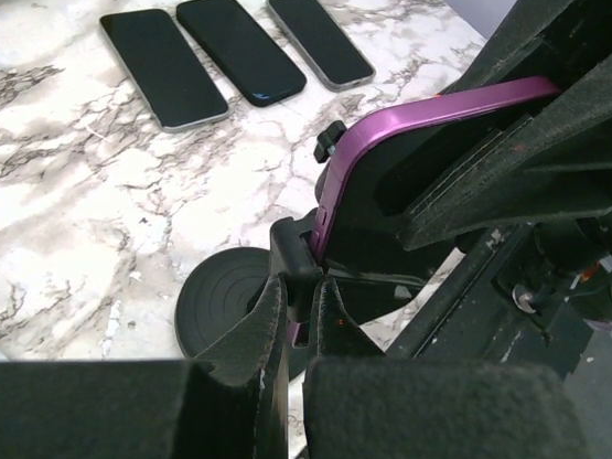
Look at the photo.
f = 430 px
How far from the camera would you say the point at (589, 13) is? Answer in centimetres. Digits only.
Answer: 11
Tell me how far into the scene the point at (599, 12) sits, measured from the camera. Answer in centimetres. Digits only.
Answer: 11
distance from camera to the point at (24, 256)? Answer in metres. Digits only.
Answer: 0.31
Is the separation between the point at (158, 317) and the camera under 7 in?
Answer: no
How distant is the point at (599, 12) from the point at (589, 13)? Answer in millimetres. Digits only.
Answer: 4
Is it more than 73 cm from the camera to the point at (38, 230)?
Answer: no
